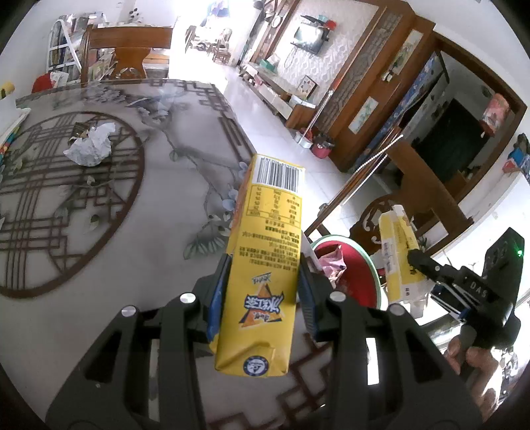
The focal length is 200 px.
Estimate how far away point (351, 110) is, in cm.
204.1
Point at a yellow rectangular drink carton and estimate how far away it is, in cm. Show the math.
Location: (263, 265)
Opposite edges: (231, 263), (298, 271)
Apparent size = sqrt((298 - 231)**2 + (271 - 263)**2) = 67 px
True size ~ 3.0 cm
Distance from the camera = focal length * true size / apparent size = 200 * 3.0 / 67 = 9.0 cm
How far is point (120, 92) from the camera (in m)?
0.393
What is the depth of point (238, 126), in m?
0.475
